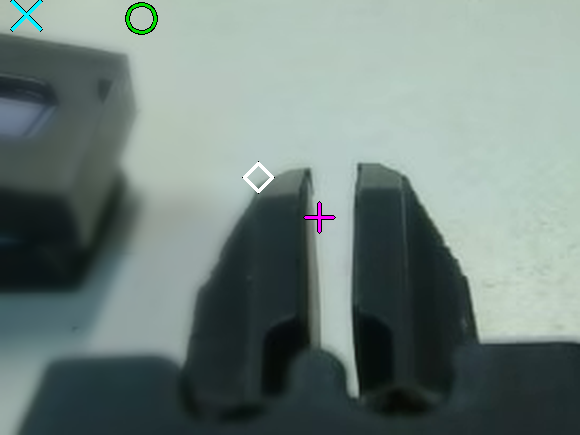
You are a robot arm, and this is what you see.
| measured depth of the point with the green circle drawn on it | 32 cm |
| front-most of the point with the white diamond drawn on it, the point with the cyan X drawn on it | The point with the white diamond drawn on it |
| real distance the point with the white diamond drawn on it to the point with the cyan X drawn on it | 20 cm |
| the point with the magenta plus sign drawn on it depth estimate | 18 cm |
